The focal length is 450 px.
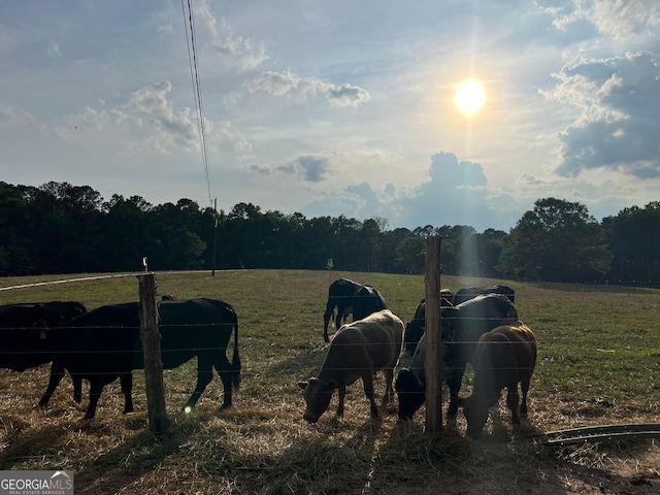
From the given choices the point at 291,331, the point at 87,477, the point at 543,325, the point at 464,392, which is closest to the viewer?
the point at 87,477

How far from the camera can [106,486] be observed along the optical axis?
4.75 m

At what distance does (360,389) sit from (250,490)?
4085 mm

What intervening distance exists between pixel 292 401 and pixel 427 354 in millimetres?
3152

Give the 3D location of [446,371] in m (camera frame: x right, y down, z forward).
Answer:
(1.81, 1.94, 7.03)

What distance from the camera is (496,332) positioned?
6.87 m

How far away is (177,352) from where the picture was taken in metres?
7.25

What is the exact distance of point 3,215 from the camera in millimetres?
60375

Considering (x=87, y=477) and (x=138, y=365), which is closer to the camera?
(x=87, y=477)

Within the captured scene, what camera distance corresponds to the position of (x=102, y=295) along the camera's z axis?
84.8 feet

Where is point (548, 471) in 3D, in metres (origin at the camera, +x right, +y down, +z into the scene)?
(2.46, 2.53, 5.08)

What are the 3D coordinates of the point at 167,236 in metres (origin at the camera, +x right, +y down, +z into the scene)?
(-26.61, -1.77, 73.88)

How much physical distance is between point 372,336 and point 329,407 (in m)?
1.36

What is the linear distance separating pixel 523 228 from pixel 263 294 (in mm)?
57025

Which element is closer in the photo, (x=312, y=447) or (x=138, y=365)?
(x=312, y=447)

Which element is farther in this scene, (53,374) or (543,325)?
(543,325)

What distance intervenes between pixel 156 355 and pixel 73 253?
68112mm

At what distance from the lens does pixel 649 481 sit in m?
4.89

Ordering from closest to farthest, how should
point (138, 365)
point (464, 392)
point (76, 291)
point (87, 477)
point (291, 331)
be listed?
point (87, 477), point (138, 365), point (464, 392), point (291, 331), point (76, 291)

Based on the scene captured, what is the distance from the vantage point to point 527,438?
5.75 meters

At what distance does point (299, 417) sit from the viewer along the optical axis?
6.85 meters

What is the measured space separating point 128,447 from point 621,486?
223 inches

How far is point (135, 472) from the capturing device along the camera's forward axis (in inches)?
197
